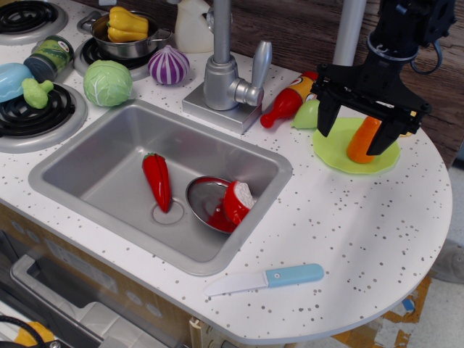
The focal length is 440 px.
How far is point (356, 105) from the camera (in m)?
0.40
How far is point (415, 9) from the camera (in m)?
0.31
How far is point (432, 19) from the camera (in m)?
0.30
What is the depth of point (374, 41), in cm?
34.3
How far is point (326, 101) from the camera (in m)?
0.40
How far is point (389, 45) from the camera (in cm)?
33.6
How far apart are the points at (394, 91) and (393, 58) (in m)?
0.05
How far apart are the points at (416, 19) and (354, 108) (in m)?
0.10
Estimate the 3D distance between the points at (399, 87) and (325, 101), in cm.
6.4
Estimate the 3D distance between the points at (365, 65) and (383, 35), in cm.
2.8
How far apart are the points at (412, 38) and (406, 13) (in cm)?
2.1
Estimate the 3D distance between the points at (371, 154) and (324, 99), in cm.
7.2
